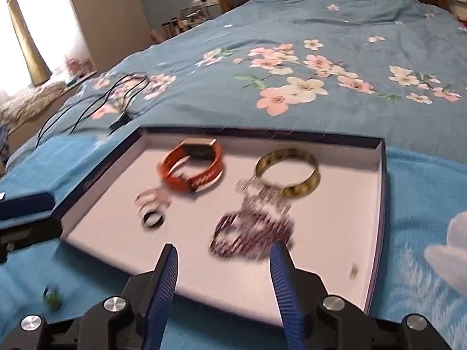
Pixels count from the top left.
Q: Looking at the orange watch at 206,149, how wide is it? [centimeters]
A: 7 cm
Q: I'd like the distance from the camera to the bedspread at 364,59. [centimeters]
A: 70 cm
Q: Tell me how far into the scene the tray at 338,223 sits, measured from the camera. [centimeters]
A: 21 cm
